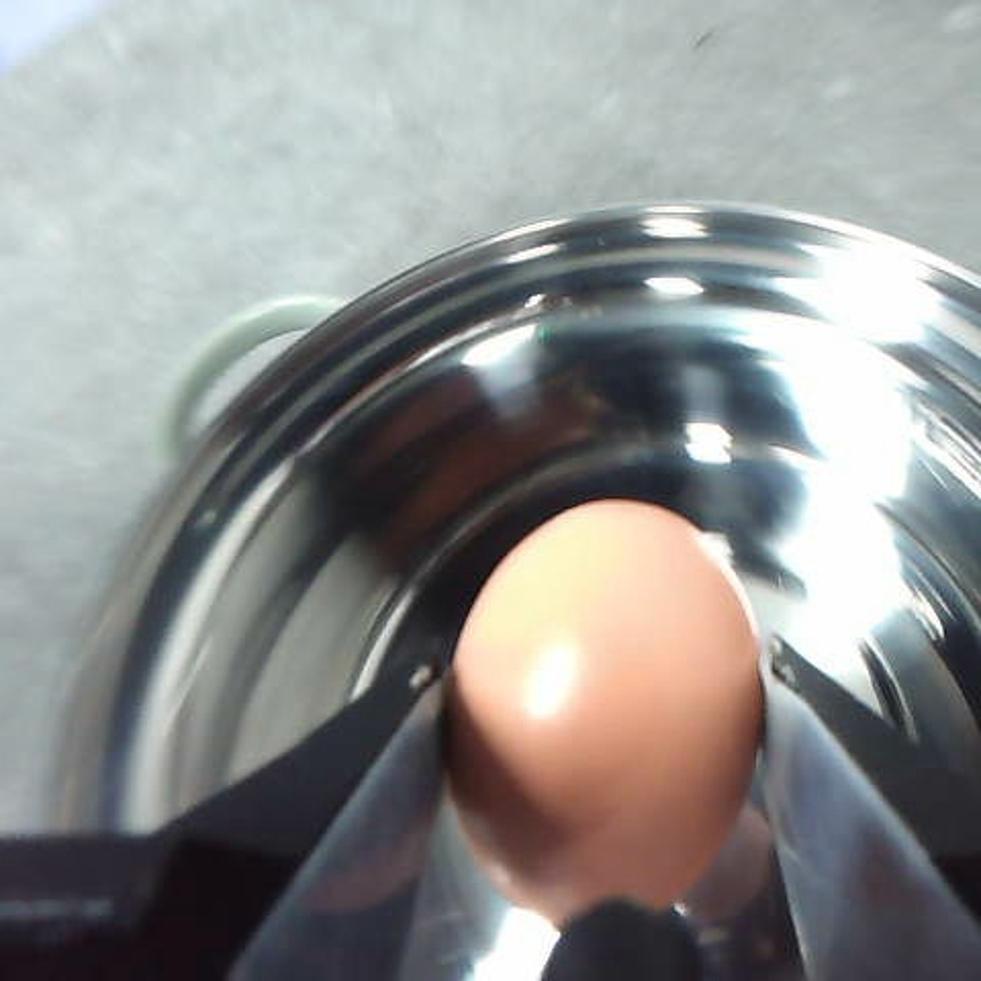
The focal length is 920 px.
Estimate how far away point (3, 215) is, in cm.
48.7
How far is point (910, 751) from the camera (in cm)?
9.8
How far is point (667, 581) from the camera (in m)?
0.116
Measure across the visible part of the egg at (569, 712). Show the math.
Real size ≈ 4.0 cm
Opposite edges: (448, 712), (761, 712)
Size in pixels = 761 − 448 = 313 px
